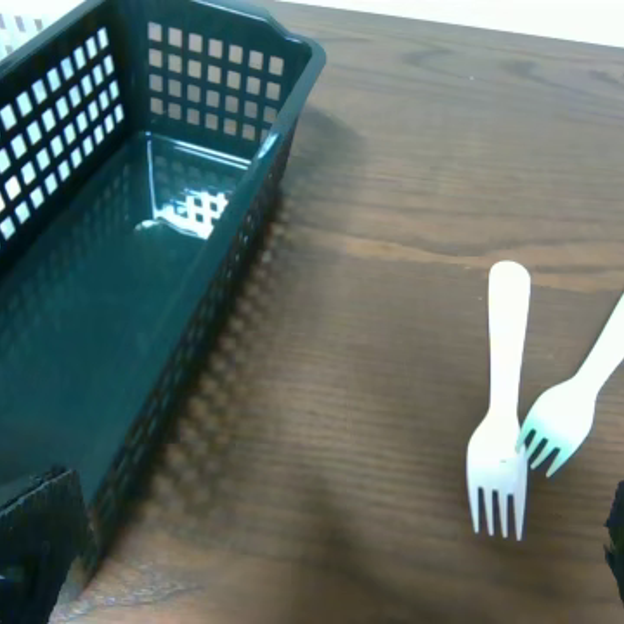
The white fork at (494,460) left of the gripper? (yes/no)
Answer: no
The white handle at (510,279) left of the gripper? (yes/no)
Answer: no
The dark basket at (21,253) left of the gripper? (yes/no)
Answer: yes
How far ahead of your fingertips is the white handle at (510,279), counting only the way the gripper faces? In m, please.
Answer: 0.225
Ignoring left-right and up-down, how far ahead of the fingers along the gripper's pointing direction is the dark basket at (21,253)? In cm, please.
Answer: 20.1
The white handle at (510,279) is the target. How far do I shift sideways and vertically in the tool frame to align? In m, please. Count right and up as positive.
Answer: [0.094, -0.046]
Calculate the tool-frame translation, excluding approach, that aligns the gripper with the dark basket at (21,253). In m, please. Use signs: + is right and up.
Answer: [-0.166, -0.023]
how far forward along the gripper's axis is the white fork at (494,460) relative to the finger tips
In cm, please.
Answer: 12.4
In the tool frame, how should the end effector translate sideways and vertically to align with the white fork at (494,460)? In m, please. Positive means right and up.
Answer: [0.066, -0.090]
